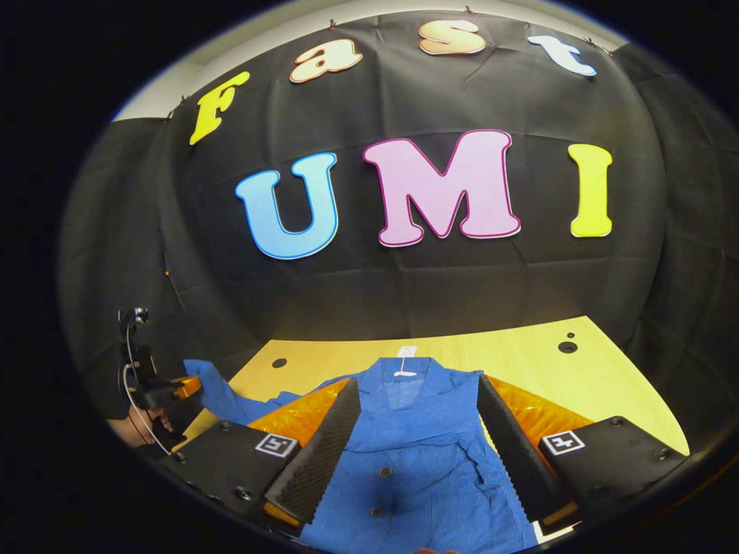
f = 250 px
What distance is the jacket near (x=419, y=461) from the camera at?
1) 6.0 cm
2) 17.2 cm
3) 10.2 cm
4) 29.1 cm
4
What distance is pixel (x=293, y=187) from the camera at?
1) 63.0 cm
2) 30.9 cm
1
What distance is pixel (x=503, y=235) from the camera at?
1) 81.5 cm
2) 53.7 cm
3) 123.6 cm
2
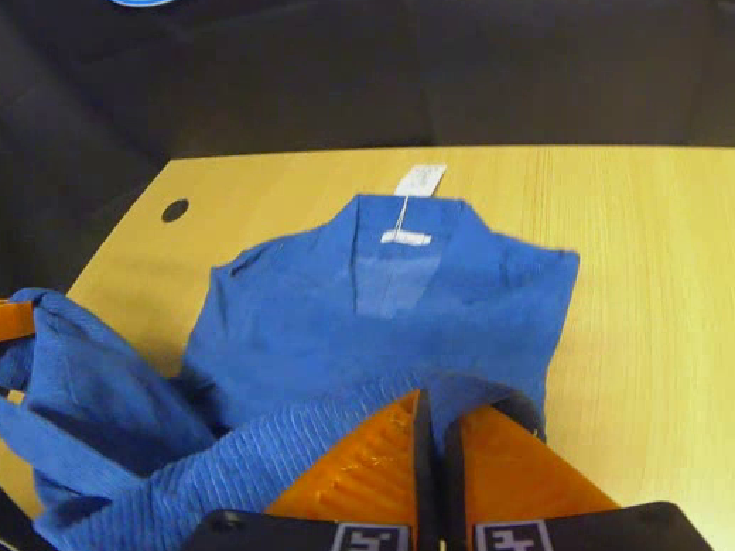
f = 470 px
What distance is the yellow table near (x=717, y=335) from the camera at?
1) 62.0 cm
2) 30.1 cm
2
What distance is the blue buttoned garment near (x=378, y=321) from the camera at?
1) 43.3 cm
2) 22.7 cm
1
What distance is the white tag near (x=420, y=181) from the camera at?
1) 55.6 cm
2) 30.0 cm
3) 103.2 cm
4) 191.6 cm
1
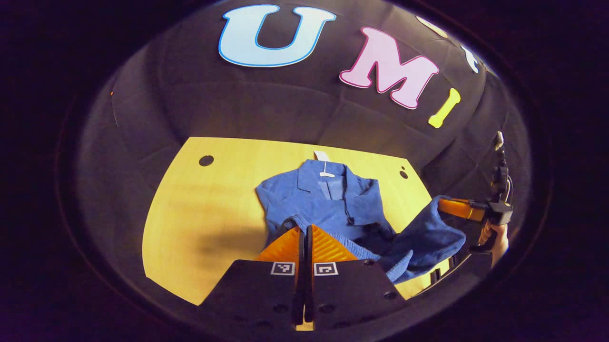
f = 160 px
What distance is pixel (x=220, y=105) from the camera at?
1) 123.1 cm
2) 87.2 cm
3) 61.8 cm
4) 43.8 cm
4
What distance is the white tag near (x=322, y=156) from the camera at?
1) 58.9 cm
2) 30.3 cm
1
What distance is the yellow table near (x=204, y=209) from the camera at?
1) 54.2 cm
2) 33.6 cm
2
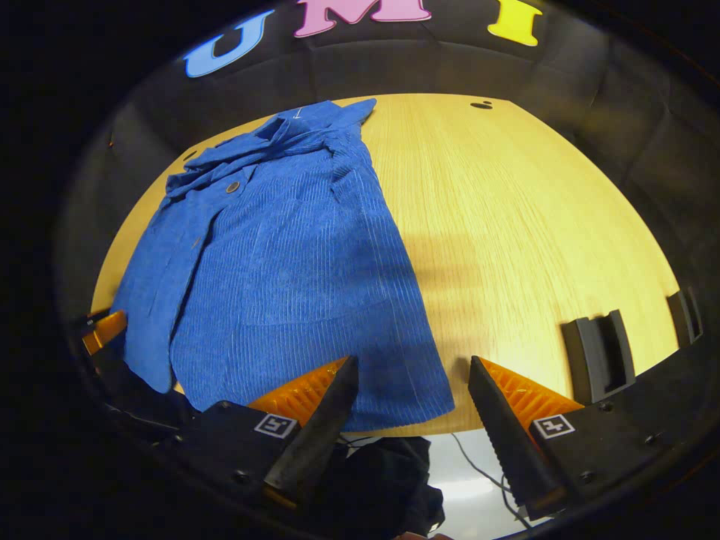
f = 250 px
What distance is pixel (x=442, y=409) from the camera at?
1) 16.2 cm
2) 11.4 cm
2
What distance is pixel (x=392, y=400) from the camera at?
1) 17.7 cm
2) 8.7 cm
3) 12.5 cm
3
What distance is pixel (x=402, y=376) from the camera at?
1) 21.4 cm
2) 4.9 cm
3) 8.0 cm
4) 13.1 cm
4
